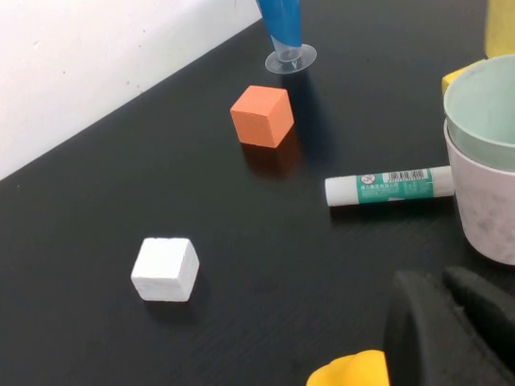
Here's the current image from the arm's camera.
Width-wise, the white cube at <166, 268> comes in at 4.5 centimeters.
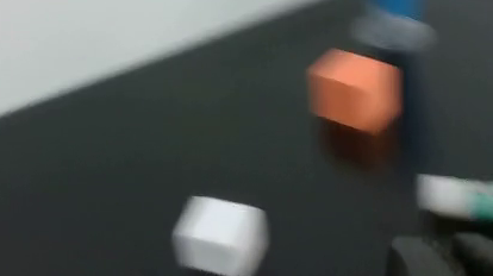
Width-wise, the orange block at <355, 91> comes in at 4.9 centimeters.
